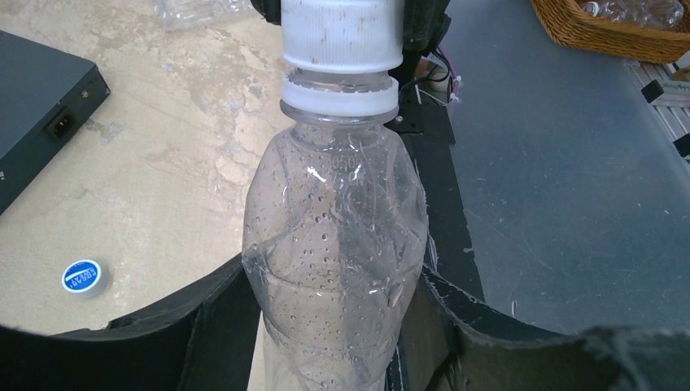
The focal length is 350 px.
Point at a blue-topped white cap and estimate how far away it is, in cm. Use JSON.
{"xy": [85, 276], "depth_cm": 29.7}
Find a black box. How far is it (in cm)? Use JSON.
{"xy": [54, 89], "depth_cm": 34.2}
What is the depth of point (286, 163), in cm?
9.4
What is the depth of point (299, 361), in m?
0.114
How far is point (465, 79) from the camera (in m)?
0.532
